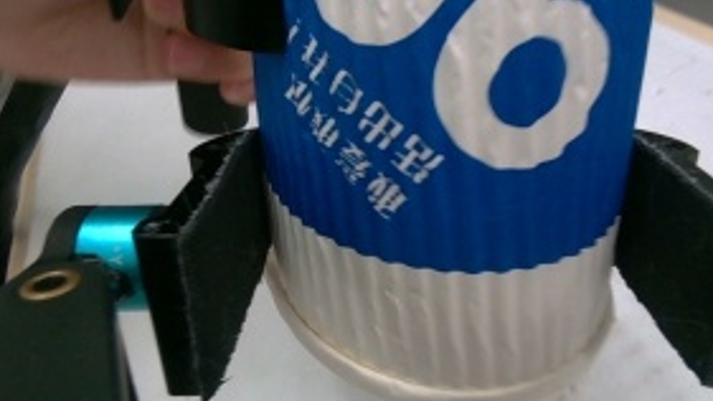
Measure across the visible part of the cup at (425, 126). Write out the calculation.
Physical size ≈ 5.9 cm
Edge pixels: (256, 105), (629, 152)
Size in pixels = sqrt((629 - 256)^2 + (152 - 105)^2) = 376 px
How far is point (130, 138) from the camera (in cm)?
37.8
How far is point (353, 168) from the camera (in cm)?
8.0
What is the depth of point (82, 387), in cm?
5.4
